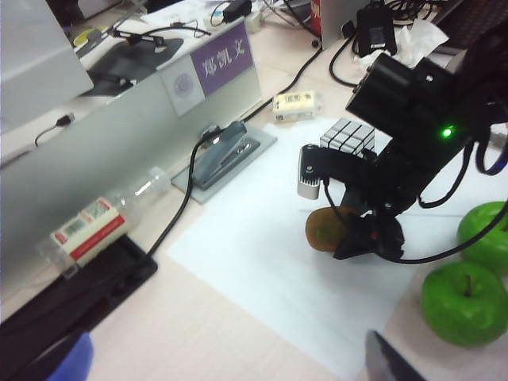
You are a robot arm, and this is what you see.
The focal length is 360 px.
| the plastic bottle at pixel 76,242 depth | 49 cm. |
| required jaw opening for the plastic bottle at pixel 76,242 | 6 cm. |
